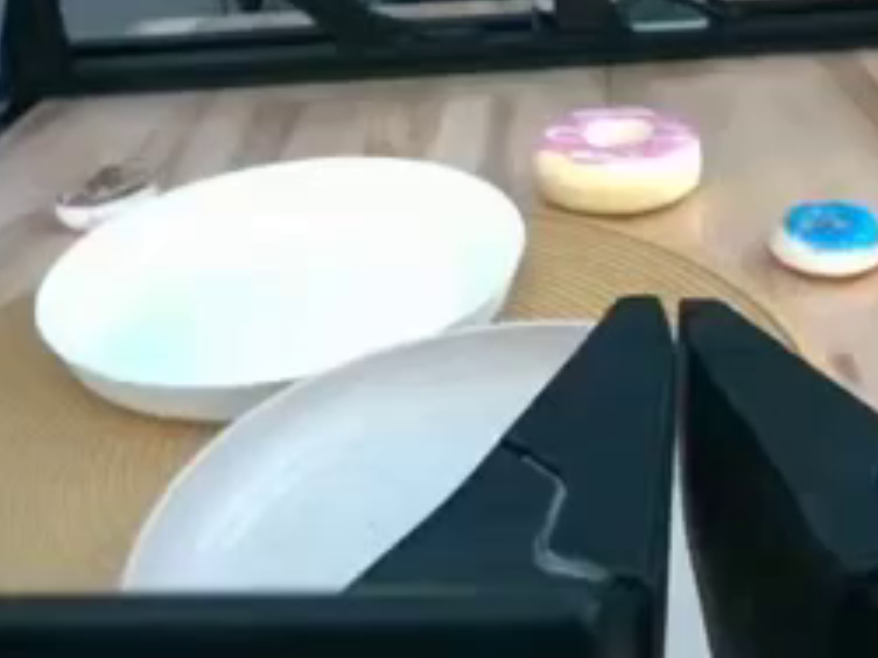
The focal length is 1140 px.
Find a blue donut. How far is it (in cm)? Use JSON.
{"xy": [834, 225], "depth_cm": 48.6}
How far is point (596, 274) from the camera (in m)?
0.486
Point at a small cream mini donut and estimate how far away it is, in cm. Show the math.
Pixel: (624, 155)
Opposite edges: (536, 162), (701, 162)
Size in the image = 701 - 536 = 165 px
Real size ≈ 7.9 cm
Depth = focal length * real size / size in the image = 1140 * 7.9 / 165 = 54.6 cm
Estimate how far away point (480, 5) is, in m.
0.833
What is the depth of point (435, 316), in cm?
44.6
